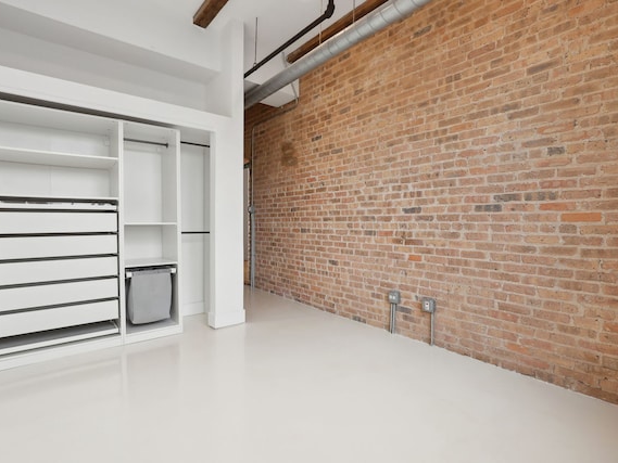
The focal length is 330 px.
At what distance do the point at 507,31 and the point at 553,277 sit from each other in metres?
1.96

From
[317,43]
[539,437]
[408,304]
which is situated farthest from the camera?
[317,43]

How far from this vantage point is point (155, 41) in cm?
366

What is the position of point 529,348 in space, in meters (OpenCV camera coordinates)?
(1.72, 0.92, 2.61)

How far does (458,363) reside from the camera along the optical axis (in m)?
2.88

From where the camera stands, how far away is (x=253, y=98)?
4.82 meters

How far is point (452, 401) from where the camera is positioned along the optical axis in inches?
90.0

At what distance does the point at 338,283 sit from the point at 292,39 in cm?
307

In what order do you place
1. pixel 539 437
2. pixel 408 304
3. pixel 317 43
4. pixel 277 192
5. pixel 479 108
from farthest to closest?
pixel 277 192
pixel 317 43
pixel 408 304
pixel 479 108
pixel 539 437

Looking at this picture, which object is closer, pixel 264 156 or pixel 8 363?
pixel 8 363

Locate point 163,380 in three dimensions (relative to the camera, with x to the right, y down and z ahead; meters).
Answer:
(-1.13, 1.16, 2.57)

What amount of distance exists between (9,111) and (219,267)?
7.81ft

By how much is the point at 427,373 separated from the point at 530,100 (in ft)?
7.51

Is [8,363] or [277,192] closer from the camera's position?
[8,363]

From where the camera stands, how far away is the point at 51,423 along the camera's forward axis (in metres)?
1.99

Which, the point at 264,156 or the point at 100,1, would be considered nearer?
the point at 100,1

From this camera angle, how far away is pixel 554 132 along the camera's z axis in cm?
244

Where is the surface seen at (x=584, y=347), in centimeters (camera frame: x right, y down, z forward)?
(193, 81, 234)

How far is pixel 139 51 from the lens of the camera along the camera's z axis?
365 centimetres

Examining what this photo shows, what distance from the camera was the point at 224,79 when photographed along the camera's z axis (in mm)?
4047

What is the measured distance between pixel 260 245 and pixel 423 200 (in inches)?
131

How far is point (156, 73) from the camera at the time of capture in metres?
4.09

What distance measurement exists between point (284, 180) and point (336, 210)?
4.29 feet
